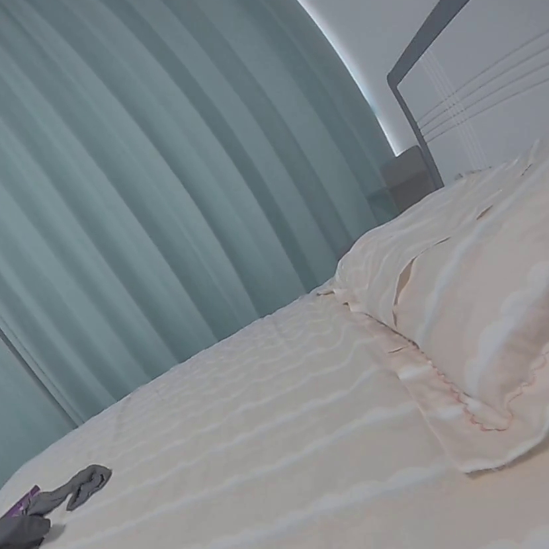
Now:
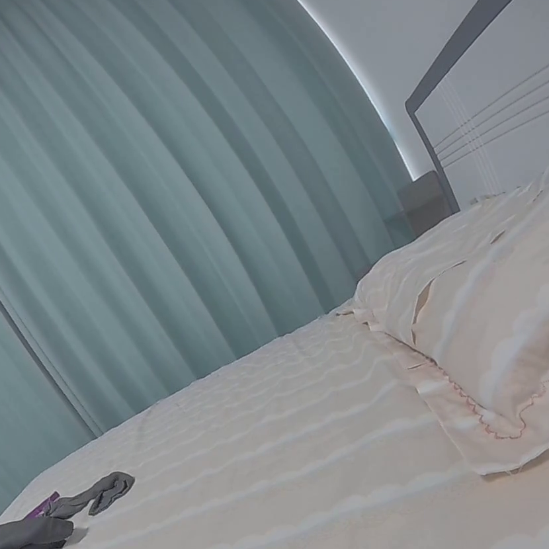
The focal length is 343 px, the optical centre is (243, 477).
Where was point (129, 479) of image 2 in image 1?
[107, 473]
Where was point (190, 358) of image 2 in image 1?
[171, 343]
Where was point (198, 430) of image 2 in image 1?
[176, 419]
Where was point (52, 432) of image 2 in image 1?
[34, 423]
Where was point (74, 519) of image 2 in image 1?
[51, 516]
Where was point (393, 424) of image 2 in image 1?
[372, 414]
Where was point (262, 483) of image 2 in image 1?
[236, 477]
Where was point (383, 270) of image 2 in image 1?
[365, 248]
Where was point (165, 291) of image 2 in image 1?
[143, 274]
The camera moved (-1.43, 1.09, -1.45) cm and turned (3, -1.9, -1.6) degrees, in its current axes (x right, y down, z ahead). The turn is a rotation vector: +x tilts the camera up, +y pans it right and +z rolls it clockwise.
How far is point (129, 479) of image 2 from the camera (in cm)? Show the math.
Same point in image 1: (107, 473)
Lens distortion: small
With the camera's turn undone = (107, 473) rotated by (-3, 1.9, 1.6) degrees = (120, 487)
Disparity in x = 120 - 129 = -9 px, too small to triangulate
Depth by eye: about 58.3 cm
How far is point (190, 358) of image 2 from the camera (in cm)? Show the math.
Same point in image 1: (171, 343)
Lens distortion: too large to triangulate
Depth by eye: about 141.5 cm
